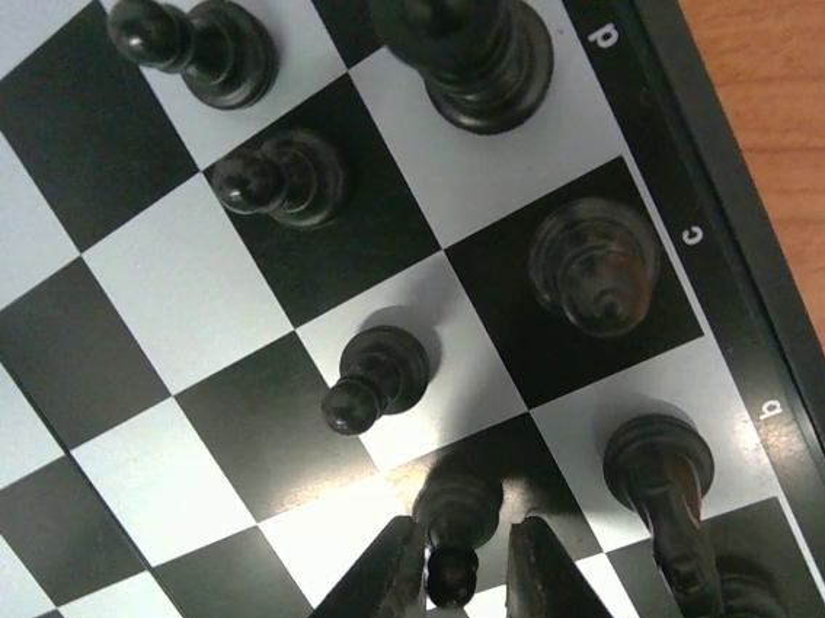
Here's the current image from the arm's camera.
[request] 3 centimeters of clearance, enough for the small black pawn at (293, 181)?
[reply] Yep
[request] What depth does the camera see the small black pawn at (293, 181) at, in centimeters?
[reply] ~8.3 centimeters
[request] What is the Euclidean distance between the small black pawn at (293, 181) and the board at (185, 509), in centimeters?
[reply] ~7.8 centimeters
